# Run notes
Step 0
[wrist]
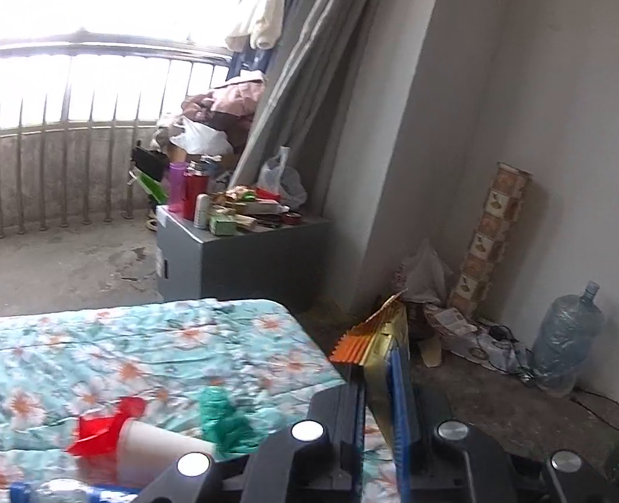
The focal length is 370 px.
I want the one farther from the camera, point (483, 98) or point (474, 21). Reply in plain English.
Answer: That would be point (483, 98).
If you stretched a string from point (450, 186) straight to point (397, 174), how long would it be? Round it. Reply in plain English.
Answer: Roughly 0.4 m in a straight line.
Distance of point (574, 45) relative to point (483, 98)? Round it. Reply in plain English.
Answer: Around 0.6 m.
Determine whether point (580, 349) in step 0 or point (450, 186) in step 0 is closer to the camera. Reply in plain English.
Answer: Point (580, 349) in step 0 is nearer the lens.
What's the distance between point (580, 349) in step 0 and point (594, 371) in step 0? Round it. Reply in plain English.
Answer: Roughly 0.3 m in a straight line.
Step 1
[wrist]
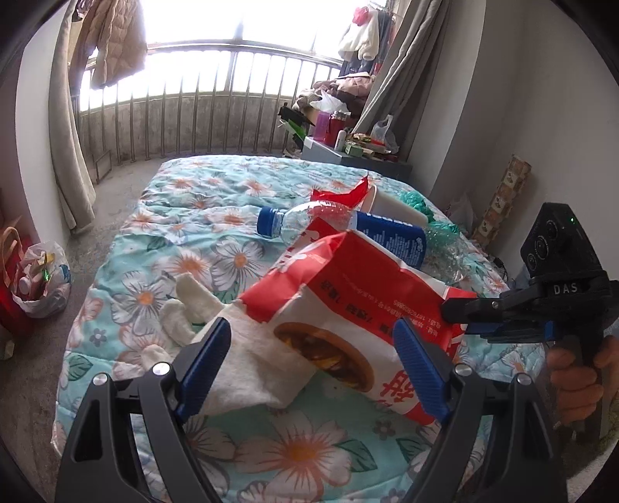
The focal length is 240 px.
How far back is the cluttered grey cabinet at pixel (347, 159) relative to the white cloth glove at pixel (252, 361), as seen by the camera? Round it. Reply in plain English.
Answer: About 0.9 m.
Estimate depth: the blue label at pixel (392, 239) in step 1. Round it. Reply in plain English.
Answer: About 0.2 m.
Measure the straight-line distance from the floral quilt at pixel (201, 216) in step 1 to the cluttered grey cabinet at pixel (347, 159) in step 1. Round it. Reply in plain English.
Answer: Best guess: 0.9 m.
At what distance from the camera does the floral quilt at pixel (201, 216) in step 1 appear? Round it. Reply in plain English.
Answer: 0.3 m or so.
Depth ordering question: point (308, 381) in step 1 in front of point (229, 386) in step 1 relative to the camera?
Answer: No
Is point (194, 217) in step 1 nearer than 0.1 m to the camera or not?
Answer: No
